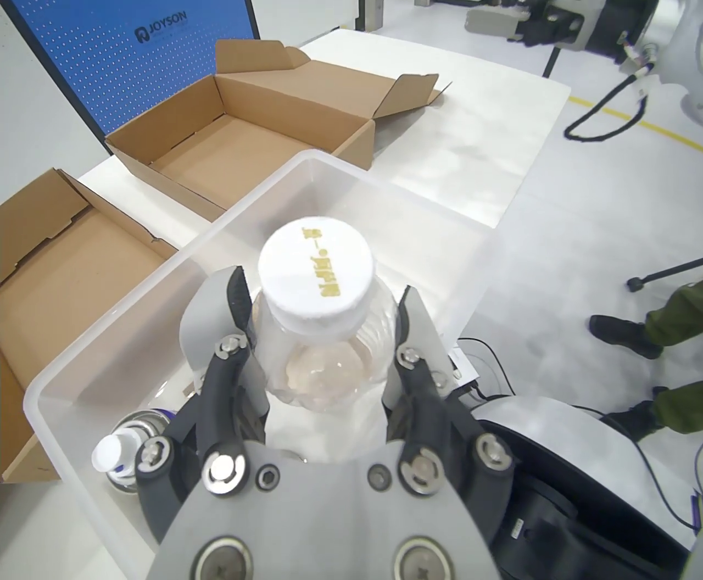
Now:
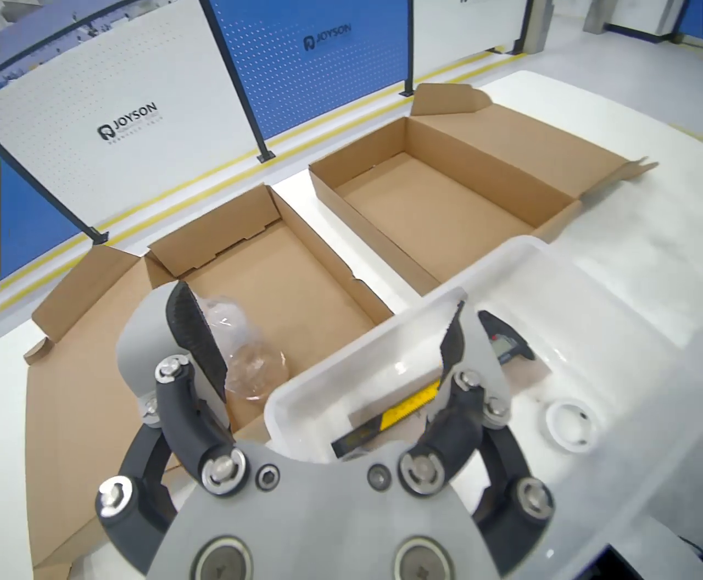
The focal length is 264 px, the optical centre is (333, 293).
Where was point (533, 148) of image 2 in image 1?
[339, 88]
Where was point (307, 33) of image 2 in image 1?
[138, 26]
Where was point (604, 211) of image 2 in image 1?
[411, 135]
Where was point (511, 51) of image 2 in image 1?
[354, 29]
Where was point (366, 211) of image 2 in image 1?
[188, 178]
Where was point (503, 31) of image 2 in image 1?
[343, 10]
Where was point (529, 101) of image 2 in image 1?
[344, 54]
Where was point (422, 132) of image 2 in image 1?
[233, 89]
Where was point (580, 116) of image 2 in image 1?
[389, 61]
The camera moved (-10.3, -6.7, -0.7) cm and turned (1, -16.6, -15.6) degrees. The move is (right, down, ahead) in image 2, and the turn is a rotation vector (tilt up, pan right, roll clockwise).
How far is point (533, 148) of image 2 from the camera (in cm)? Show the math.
Same point in image 1: (339, 88)
Lens distortion: too large to triangulate
Depth: about 40.3 cm
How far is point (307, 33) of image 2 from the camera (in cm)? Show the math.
Same point in image 1: (138, 26)
Lens distortion: too large to triangulate
Depth: about 173.2 cm
